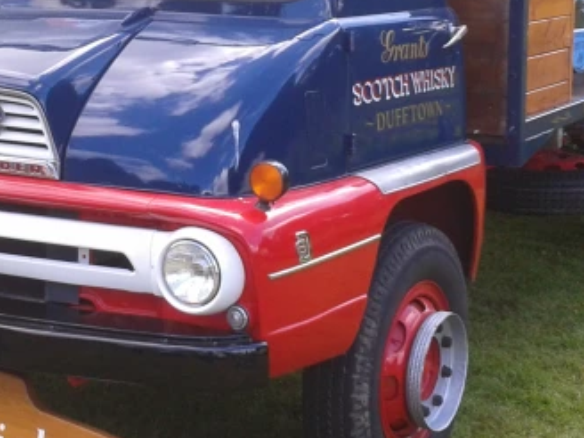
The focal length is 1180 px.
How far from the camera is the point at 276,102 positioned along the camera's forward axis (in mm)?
3461

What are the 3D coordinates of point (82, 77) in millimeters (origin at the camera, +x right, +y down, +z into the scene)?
(-629, -425, 3509)

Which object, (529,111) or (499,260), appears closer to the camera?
(529,111)

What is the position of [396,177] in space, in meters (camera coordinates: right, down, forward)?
(0.34, -0.14, 3.92)

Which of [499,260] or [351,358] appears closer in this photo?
[351,358]

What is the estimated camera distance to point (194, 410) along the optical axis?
15.7 feet

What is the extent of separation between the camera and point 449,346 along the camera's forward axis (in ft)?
14.3

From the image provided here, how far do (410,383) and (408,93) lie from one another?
1.00m

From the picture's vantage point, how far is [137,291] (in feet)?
10.6

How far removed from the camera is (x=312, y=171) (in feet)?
11.9

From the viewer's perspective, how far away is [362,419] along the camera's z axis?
151 inches

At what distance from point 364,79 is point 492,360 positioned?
2120 mm

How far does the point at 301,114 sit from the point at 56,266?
86cm

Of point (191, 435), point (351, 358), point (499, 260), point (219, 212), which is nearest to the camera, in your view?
point (219, 212)

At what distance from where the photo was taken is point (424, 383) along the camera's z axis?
4306 mm

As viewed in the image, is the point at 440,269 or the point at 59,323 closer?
the point at 59,323

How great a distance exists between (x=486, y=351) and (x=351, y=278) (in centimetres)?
226

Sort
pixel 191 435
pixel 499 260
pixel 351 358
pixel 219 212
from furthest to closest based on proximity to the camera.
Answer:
1. pixel 499 260
2. pixel 191 435
3. pixel 351 358
4. pixel 219 212

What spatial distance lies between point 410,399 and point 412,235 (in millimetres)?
550

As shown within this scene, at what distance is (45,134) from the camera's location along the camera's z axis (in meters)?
3.41

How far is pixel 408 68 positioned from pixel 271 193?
112cm

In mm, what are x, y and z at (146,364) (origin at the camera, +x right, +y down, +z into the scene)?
(-394, 392, 3220)

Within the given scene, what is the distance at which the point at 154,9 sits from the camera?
155 inches
